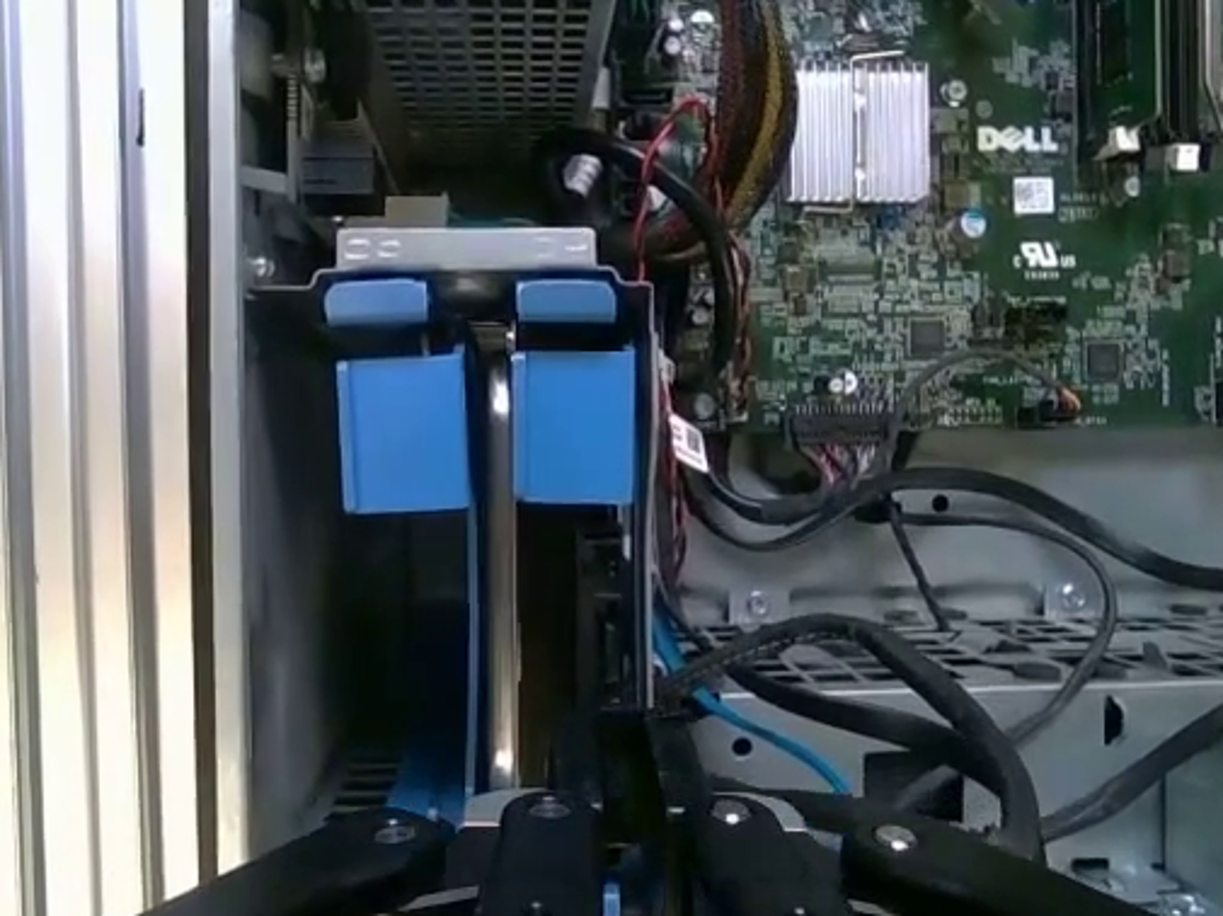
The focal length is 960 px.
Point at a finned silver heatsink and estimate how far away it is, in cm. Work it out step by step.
Position in the image: (863, 122)
Edges: (859, 61), (859, 202)
Size in pixels = 202 − 61 = 141 px
Real size ≈ 4.4 cm
Distance = focal length × real size ÷ size in pixels = 960 × 4.4 ÷ 141 = 30.0 cm
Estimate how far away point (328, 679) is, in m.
0.23
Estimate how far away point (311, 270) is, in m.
0.18
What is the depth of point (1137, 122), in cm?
28.4
